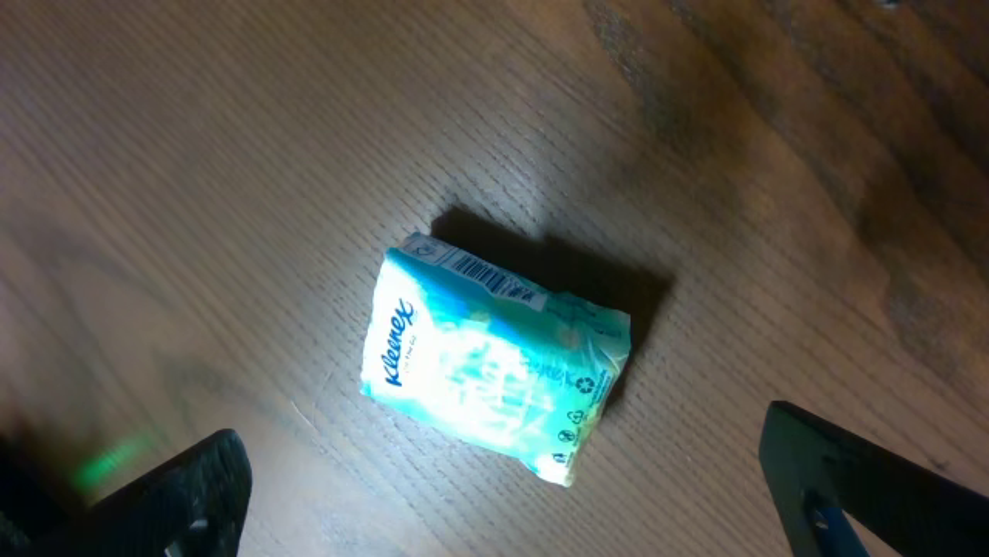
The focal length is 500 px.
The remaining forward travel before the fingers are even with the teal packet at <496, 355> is 4 centimetres.
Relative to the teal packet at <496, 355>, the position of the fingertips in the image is lower.
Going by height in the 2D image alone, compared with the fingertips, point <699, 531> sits lower.
